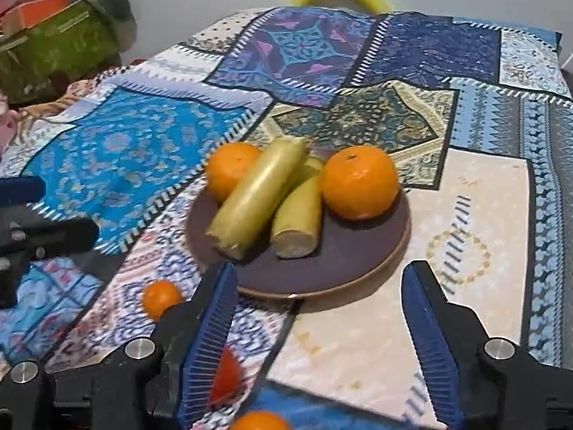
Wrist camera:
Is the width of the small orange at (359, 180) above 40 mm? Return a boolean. True
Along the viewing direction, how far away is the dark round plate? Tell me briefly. Its depth is about 320 mm.
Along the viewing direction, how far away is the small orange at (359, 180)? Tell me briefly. 324 mm or so.
